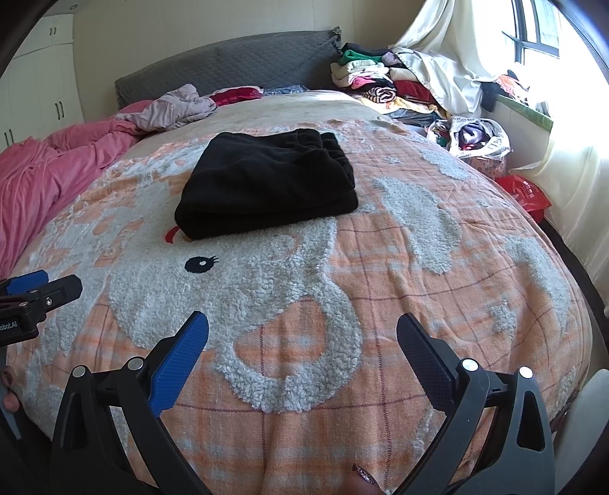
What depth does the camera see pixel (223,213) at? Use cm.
22.7 centimeters
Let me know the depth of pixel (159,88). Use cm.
146.7 centimeters
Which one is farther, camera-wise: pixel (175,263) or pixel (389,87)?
pixel (389,87)
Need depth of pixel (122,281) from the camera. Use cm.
18.7 centimeters
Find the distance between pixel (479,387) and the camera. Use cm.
4.7 centimeters
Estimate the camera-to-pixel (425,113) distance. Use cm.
129.3 centimeters
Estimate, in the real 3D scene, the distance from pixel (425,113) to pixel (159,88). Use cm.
226.7 centimeters
